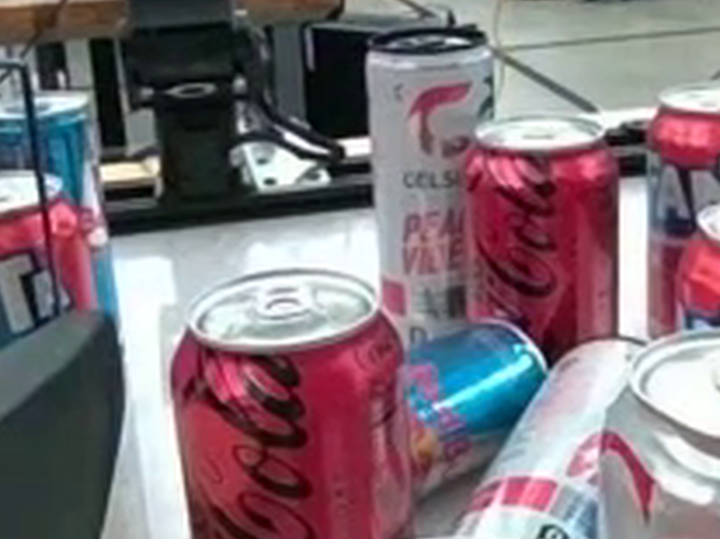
depth to pixel <634, 387> - 264 millimetres
measured distance pixel <551, 175> to pixel <401, 471> - 152 millimetres
spatial distance pixel <634, 387> to pixel <220, 43> - 508 millimetres
